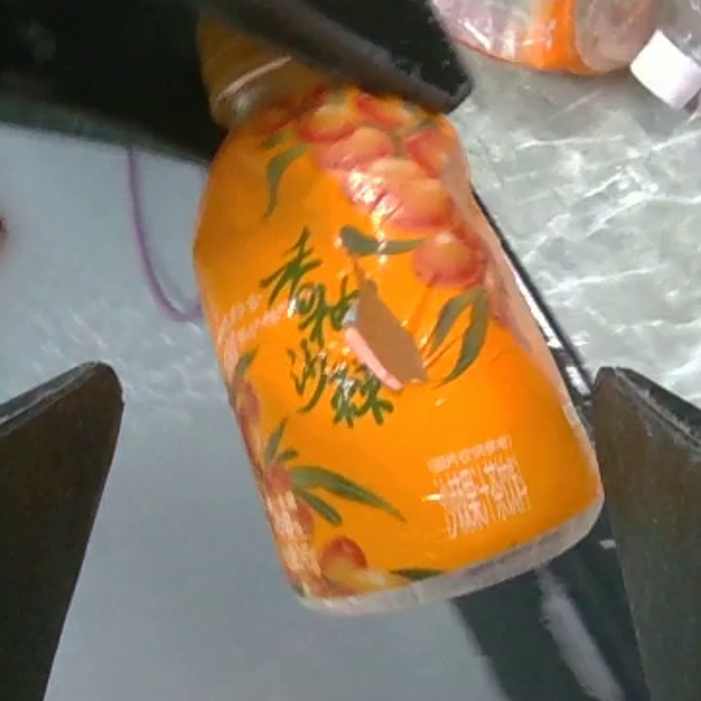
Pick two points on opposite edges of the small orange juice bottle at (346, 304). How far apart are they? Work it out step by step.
Actual size ≈ 5.5 cm
Edge pixels: (215, 346), (504, 255)
Apparent size = √((504 − 215)² + (346 − 255)²) = 303 px
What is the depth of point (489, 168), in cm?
42.3
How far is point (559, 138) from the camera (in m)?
0.405
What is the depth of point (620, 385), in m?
0.131
